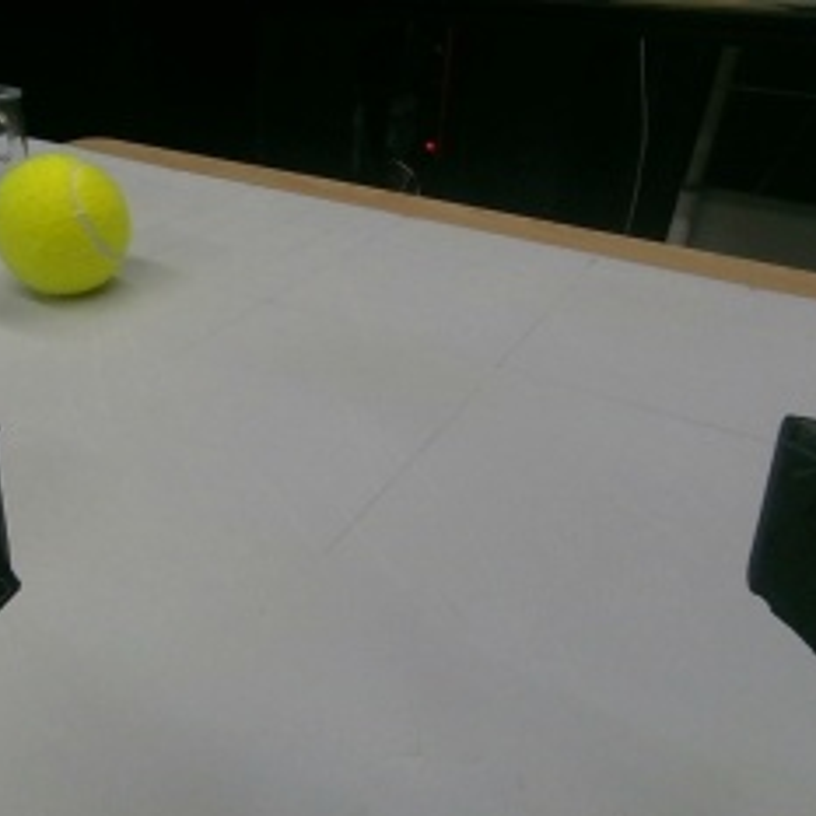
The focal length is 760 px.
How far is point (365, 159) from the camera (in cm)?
166.0
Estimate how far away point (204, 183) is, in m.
0.541
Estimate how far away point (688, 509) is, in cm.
24.5
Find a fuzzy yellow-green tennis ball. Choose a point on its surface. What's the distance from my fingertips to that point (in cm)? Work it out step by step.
Where the fingertips would meet: at (374, 464), depth ≈ 11.2 cm
Fuzzy yellow-green tennis ball: at (61, 211), depth ≈ 34.4 cm
Forward = object depth - fingertip depth = 34.4 - 11.2 = 23.2 cm
Right of the fingertips ≈ -12.3 cm
Down from the fingertips ≈ -10.1 cm
Straight-line distance = sqrt(forward^2 + right^2 + down^2) = sqrt(23.2^2 + (-12.3)^2 + (-10.1)^2) = 28.1 cm
